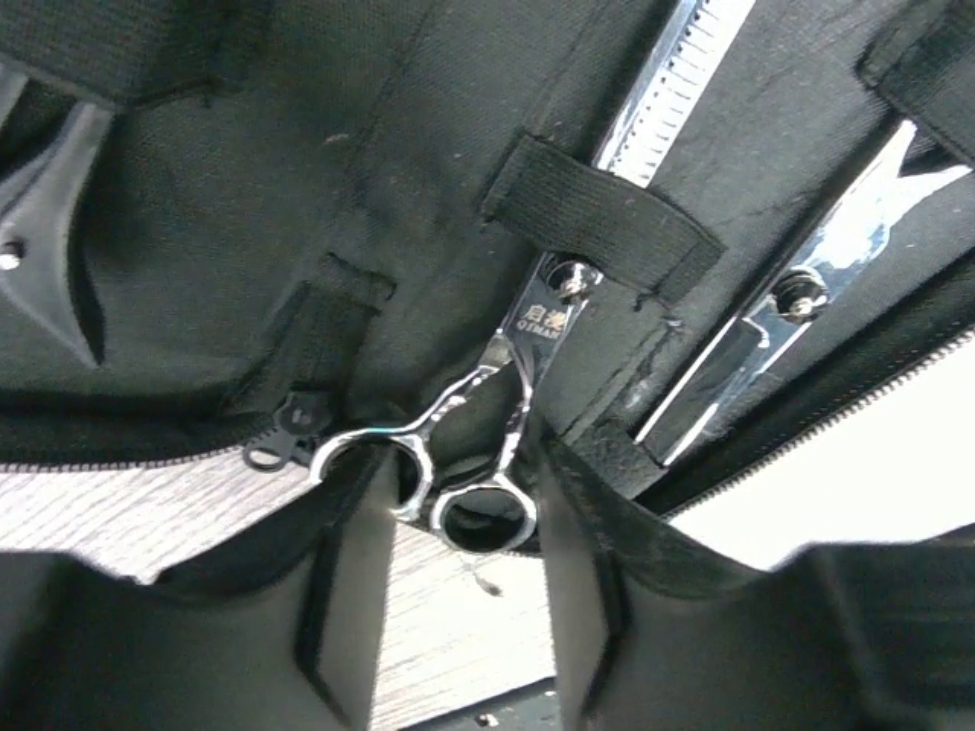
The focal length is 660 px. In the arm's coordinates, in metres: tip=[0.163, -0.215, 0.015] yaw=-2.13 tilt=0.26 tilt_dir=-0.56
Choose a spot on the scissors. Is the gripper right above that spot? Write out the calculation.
Scissors: at (550, 303)
Where the gripper would land: (462, 447)
Error right in the image ≈ 0.016 m
Error up in the image ≈ 0.042 m
Image right, in the arm's axes = (cos(yaw), sin(yaw)) = (cos(-2.13), sin(-2.13)) = (-0.531, -0.848)
Image up, in the arm's axes = (-sin(yaw), cos(yaw)) = (0.848, -0.531)
Move = error right · image right + error up · image up = 0.016 · (-0.531, -0.848) + 0.042 · (0.848, -0.531) = (0.027, -0.036) m
Target = tip + move = (0.163, -0.215) + (0.027, -0.036) = (0.190, -0.251) m
Length of the move = √(0.027² + (-0.036)²) = 0.045 m
Lined up (within 0.02 m)? 0.045 ≥ 0.02, so no
